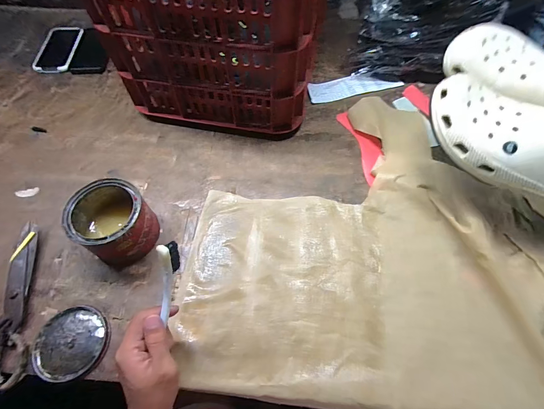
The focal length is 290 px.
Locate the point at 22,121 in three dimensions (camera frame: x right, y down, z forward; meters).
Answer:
(-0.491, -0.163, 0.579)

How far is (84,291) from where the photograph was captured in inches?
17.17

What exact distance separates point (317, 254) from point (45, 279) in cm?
41.5

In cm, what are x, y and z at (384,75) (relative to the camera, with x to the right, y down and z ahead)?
(24.9, -28.5, 65.4)

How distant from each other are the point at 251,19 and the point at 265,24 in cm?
2.1

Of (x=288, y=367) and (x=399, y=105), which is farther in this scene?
(x=399, y=105)

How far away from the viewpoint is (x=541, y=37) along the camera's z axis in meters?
0.94

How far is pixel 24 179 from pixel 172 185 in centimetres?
25.7

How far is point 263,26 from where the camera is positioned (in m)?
0.40

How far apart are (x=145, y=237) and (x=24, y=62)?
1.812 feet

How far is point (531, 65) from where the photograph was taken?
1.274ft

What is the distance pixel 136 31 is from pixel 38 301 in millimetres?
426

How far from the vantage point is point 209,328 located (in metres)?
0.41

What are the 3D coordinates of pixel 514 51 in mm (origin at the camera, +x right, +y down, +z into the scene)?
(333, -210, 405)

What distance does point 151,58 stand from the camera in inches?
19.21

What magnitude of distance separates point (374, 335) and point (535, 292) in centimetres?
23.9

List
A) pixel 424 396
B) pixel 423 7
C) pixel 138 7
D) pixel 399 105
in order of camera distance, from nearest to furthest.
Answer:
pixel 424 396, pixel 138 7, pixel 423 7, pixel 399 105

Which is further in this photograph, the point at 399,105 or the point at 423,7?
the point at 399,105

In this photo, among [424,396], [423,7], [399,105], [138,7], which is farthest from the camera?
[399,105]

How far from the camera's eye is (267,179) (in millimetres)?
536

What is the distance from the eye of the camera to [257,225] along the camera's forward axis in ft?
1.60

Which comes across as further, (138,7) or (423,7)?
(423,7)

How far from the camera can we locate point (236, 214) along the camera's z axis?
502 millimetres
